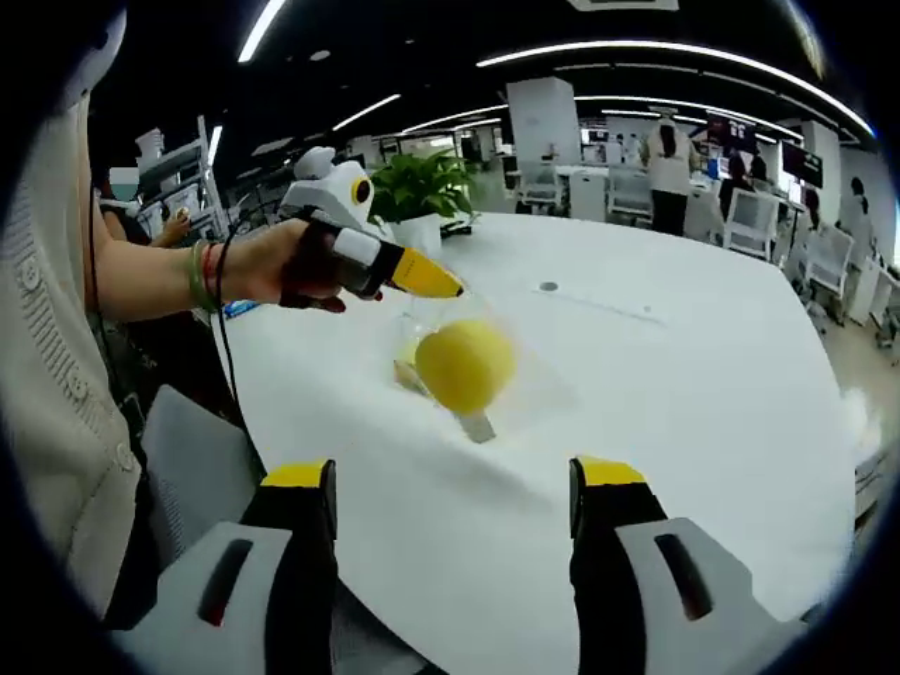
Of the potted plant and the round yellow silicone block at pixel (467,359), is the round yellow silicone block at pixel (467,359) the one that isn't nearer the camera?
no
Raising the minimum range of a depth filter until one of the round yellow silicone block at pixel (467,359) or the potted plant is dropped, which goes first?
the round yellow silicone block
